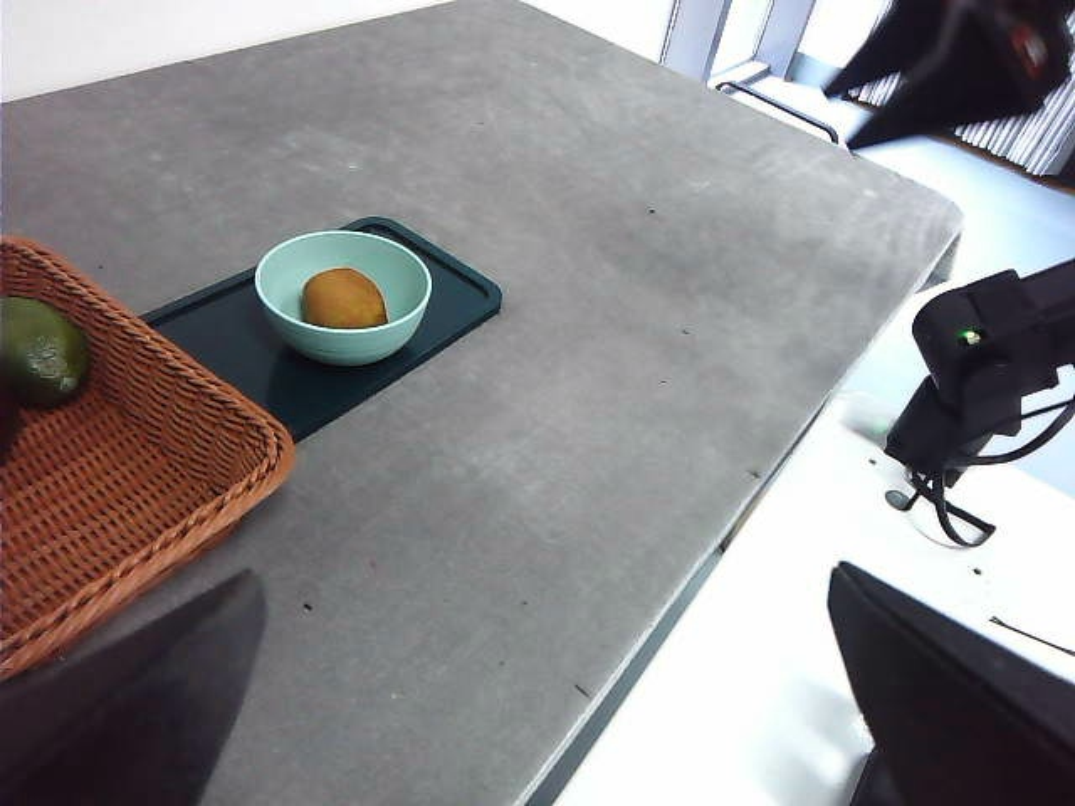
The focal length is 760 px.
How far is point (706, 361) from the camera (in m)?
0.639
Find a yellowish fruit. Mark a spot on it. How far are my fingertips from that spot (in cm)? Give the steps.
Where the fingertips would meet: pixel (556, 586), depth ≈ 12.3 cm
Yellowish fruit: pixel (345, 298), depth ≈ 54.2 cm
Forward = object depth − fingertip depth = 54.2 − 12.3 = 41.9 cm
Right of the fingertips ≈ -14.7 cm
Down from the fingertips ≈ -10.5 cm
Distance = √(forward² + right² + down²) = √(41.9² + (-14.7)² + (-10.5)²) = 45.6 cm
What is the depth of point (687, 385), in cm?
61.3
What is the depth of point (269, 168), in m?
0.734
